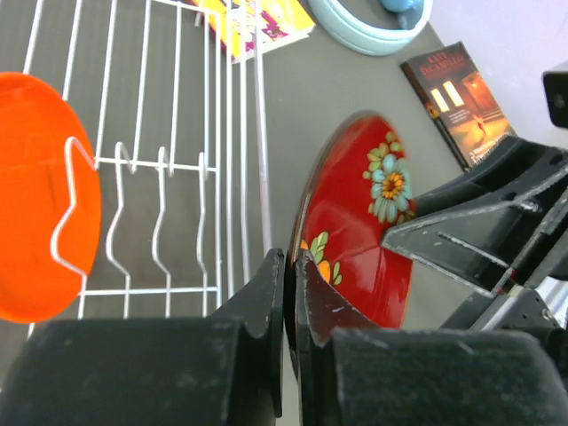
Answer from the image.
Operator: Between the point at 422,203 and the point at 454,106, which is further from where the shot was taken? Answer in JSON.
Robot: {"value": "point at 454,106"}
Operator: Can you tell me whether the point at 427,385 or the point at 331,152 is closer to the camera? Answer in JSON.
Robot: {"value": "point at 427,385"}
Operator: How far from the camera would you say the point at 65,97 is? Use millimeters. Roughly is fine. Answer in JSON.
Robot: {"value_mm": 311}
Operator: In the actual world, the point at 331,152 is how far from the point at 422,203? Use millimeters. Roughly is fine. Answer in JSON.
Robot: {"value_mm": 112}
Operator: Depth-wise, the point at 210,138 or the point at 302,233: which comes first? Answer in JSON.
Robot: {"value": "point at 302,233"}
